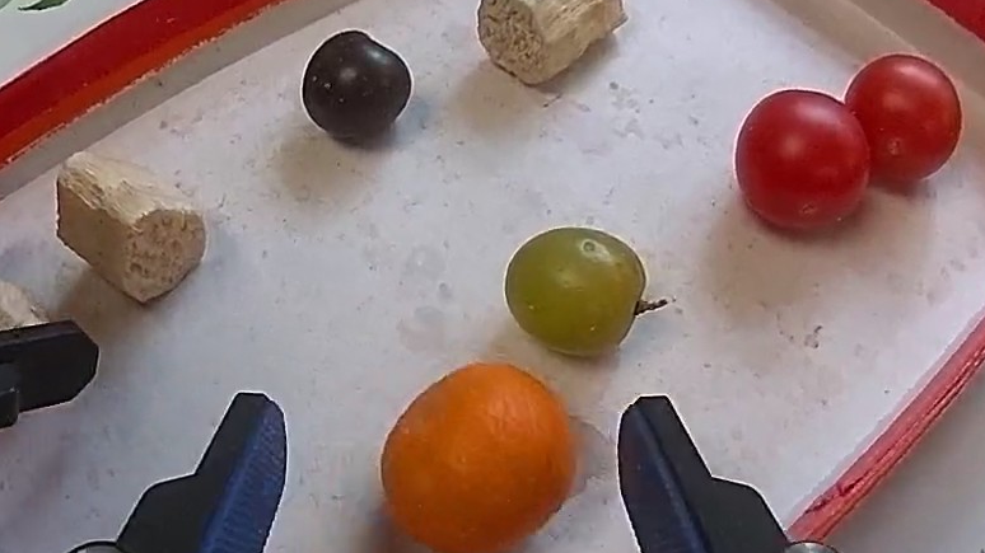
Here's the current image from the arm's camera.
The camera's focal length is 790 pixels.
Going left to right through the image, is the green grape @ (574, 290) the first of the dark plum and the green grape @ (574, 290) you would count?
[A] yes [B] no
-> [B]
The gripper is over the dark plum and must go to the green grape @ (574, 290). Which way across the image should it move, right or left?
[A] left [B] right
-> [B]
